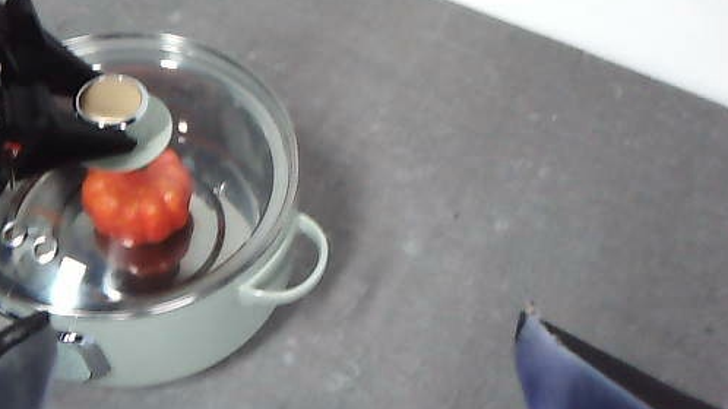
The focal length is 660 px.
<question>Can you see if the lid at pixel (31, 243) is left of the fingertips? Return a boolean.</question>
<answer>true</answer>
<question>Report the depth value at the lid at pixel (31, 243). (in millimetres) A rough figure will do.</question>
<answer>394 mm</answer>
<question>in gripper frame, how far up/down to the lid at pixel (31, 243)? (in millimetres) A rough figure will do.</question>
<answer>down by 94 mm</answer>
